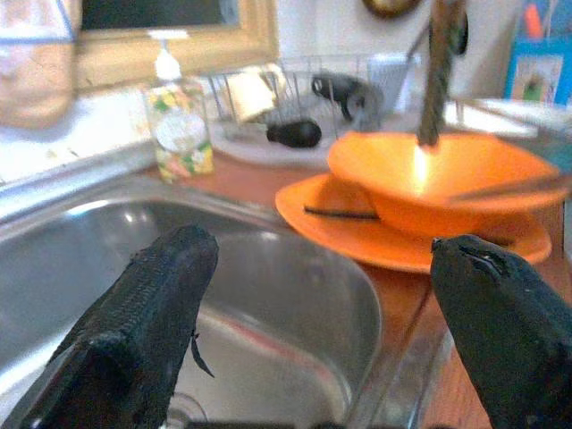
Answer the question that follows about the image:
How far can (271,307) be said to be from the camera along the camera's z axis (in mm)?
397

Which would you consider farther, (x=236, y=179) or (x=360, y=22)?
(x=360, y=22)

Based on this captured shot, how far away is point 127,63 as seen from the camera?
0.51 metres

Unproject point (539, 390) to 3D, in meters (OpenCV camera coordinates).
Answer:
(0.042, 0.029, 0.060)

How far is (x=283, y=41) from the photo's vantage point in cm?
78.7

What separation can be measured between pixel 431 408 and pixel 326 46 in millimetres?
868

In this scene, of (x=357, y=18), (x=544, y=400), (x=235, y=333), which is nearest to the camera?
(x=544, y=400)

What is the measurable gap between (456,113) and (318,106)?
0.943 feet

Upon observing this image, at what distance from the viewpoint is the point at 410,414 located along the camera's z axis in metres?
0.18

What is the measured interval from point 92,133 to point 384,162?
15.27 inches

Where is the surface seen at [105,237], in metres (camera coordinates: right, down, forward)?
(-0.216, 0.022, 0.423)

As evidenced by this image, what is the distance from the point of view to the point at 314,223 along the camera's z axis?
0.32m

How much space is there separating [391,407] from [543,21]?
0.68 m

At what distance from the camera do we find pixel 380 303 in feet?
0.83

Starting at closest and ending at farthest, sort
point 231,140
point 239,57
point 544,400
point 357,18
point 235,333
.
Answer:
point 544,400, point 235,333, point 231,140, point 239,57, point 357,18

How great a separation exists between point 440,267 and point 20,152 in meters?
0.49

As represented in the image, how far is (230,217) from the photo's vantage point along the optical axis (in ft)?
1.25

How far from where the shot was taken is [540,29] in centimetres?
57.9

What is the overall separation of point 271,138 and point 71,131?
0.26 meters

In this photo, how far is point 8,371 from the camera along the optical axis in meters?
0.37

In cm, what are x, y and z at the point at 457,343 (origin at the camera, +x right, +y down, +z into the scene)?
(4.1, 3.1, 8.8)

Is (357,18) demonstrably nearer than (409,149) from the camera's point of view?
No

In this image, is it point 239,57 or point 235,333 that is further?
point 239,57
